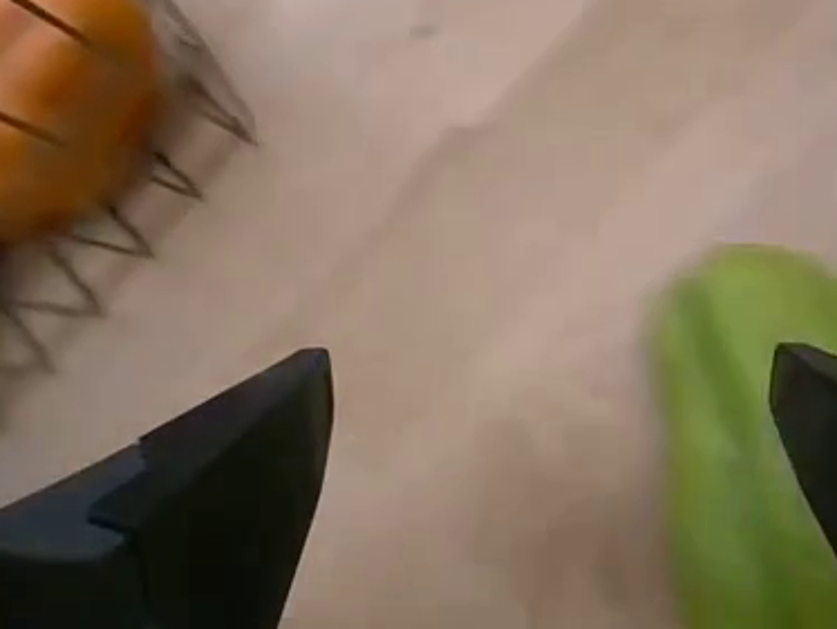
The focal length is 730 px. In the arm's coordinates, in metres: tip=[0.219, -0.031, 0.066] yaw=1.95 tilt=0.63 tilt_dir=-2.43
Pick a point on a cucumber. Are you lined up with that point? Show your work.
Cucumber: at (766, 594)
Spot straight below the gripper: (594, 407)
Gap right in the image ≈ 0.037 m
Gap up in the image ≈ -0.040 m
Image right, in the arm's axes = (cos(yaw), sin(yaw)) = (cos(1.95), sin(1.95)) = (-0.370, 0.929)
Image up, in the arm's axes = (-sin(yaw), cos(yaw)) = (-0.929, -0.370)
Move = gap right * image right + gap up * image up = 0.037 * (-0.370, 0.929) + (-0.040) * (-0.929, -0.370) = (0.023, 0.049) m
New position = tip + move = (0.219, -0.031) + (0.023, 0.049) = (0.242, 0.018) m
Distance to move = sqrt(0.023^2 + 0.049^2) = 0.054 m
Lined up (within 0.02 m)? 0.054 >= 0.02, so no
